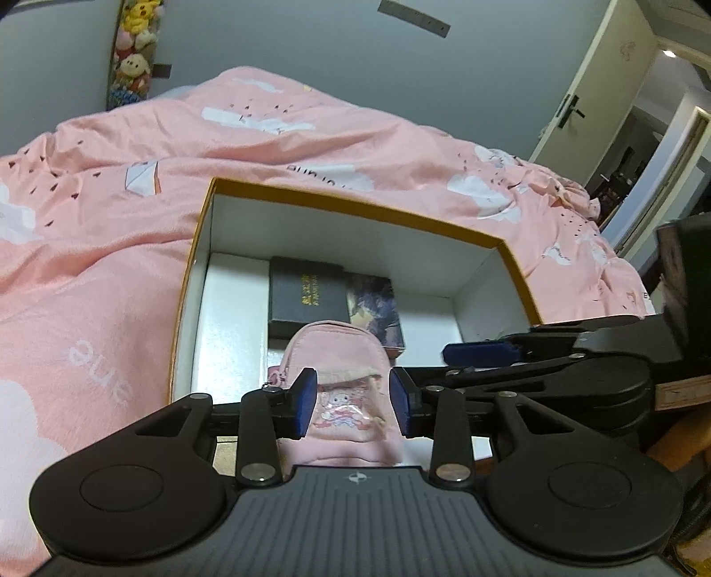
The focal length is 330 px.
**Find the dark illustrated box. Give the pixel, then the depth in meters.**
x=376, y=311, 0.332 metres

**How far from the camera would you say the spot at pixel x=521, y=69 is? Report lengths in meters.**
around 1.509 metres

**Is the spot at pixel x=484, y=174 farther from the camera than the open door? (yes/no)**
no

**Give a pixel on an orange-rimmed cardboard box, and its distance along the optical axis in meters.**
x=356, y=209, 0.278 metres

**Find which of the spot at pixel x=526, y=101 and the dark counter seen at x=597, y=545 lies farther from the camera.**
can't see any dark counter

